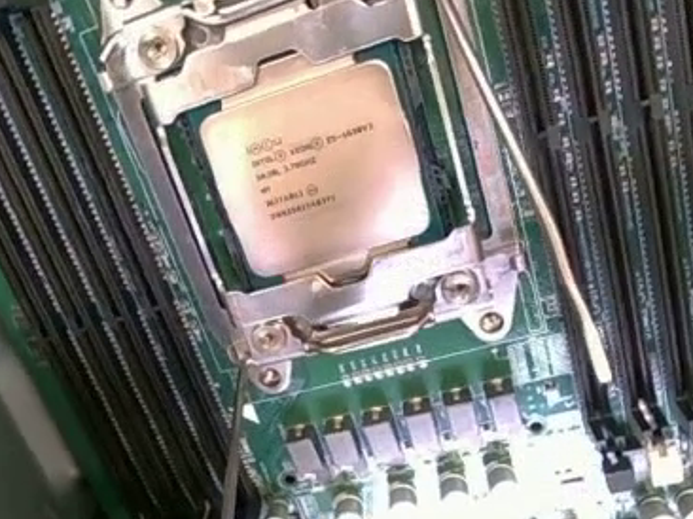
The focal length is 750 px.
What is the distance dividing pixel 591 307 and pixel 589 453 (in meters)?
0.043

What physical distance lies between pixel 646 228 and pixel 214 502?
128 millimetres

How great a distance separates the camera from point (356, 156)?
161 millimetres

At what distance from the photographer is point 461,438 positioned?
0.612 ft

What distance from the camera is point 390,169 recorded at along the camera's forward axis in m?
0.162

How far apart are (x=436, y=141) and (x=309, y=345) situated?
0.184ft

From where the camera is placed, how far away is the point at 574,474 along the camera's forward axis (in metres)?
0.196

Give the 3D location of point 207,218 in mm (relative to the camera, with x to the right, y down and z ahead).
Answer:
(-33, -9, 176)

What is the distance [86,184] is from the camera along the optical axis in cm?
17.3

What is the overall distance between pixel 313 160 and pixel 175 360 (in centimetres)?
6.3

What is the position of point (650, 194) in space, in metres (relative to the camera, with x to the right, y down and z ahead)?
(0.064, -0.013, 0.166)

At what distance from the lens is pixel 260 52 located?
0.155 m

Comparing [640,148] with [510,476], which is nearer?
[640,148]

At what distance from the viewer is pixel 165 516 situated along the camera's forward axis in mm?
200

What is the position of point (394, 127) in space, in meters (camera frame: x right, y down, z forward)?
(0.010, -0.027, 0.159)

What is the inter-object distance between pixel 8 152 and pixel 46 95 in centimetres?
1.6

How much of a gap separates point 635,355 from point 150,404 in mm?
121

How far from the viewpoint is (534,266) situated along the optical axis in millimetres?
176

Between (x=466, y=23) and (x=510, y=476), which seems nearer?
(x=466, y=23)

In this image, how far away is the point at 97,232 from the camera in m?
0.176
